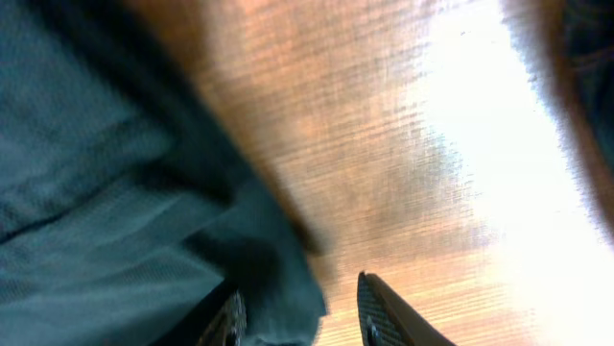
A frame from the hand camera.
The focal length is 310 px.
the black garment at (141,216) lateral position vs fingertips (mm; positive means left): 41
